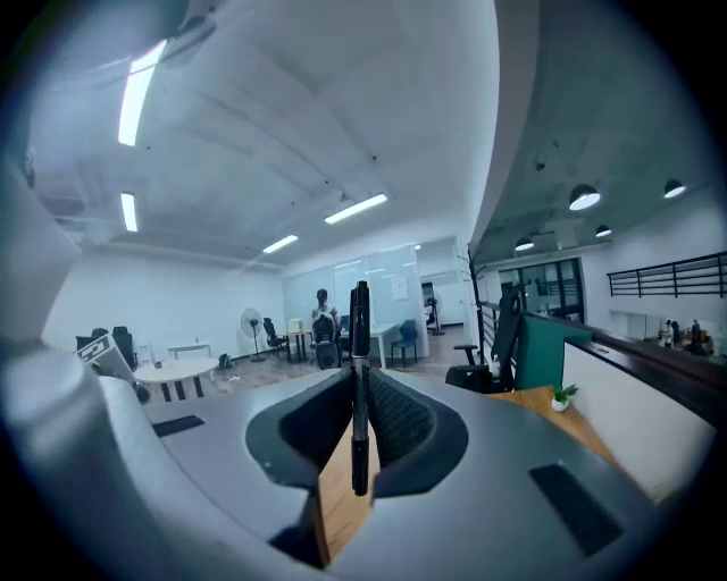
In this picture, how far from the camera is the spot at pixel (x=318, y=235)?
5.08 m
The spot at pixel (x=295, y=323) is how far from the camera?
4.08 m
Is the spot at pixel (x=356, y=269) out past 2 m from the camera? Answer yes or no.
yes
Work out how far the spot at pixel (x=450, y=168) is from the camera's viewpoint.
2.93 m
what's the real distance the spot at pixel (x=295, y=323) to the spot at pixel (x=318, y=235)
2.73 m
I need to know which is nearer the camera, the spot at pixel (x=329, y=269) or the spot at pixel (x=391, y=333).
the spot at pixel (x=391, y=333)
Not the pixel distance, the real one: how far is the spot at pixel (x=391, y=333) from the spot at pixel (x=356, y=269)?
1.81 m
